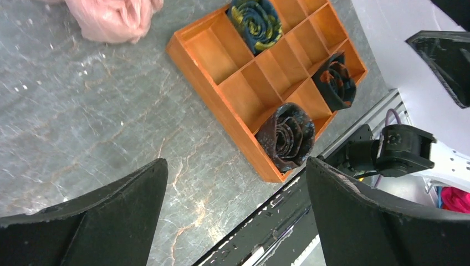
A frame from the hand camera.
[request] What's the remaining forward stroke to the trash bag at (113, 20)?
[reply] ~17.8 cm
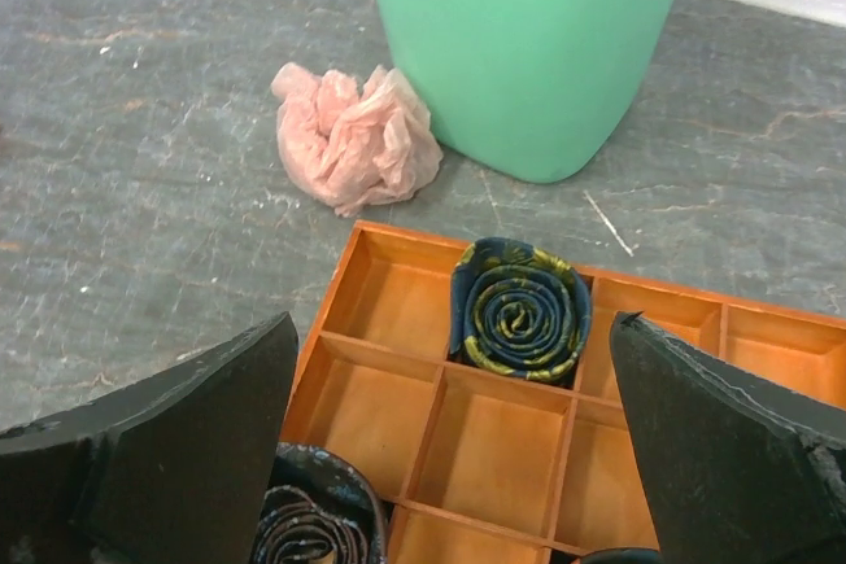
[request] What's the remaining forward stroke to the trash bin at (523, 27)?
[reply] ~22.7 cm
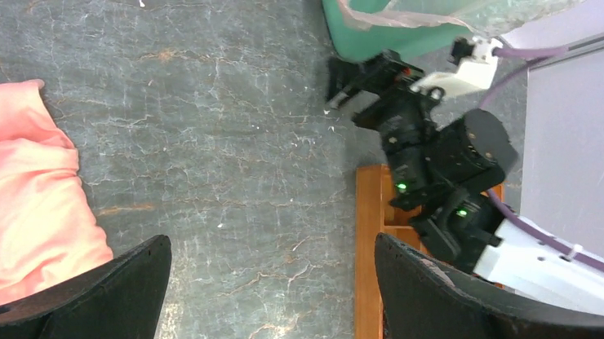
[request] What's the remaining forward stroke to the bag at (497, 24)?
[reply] ~25.9 cm
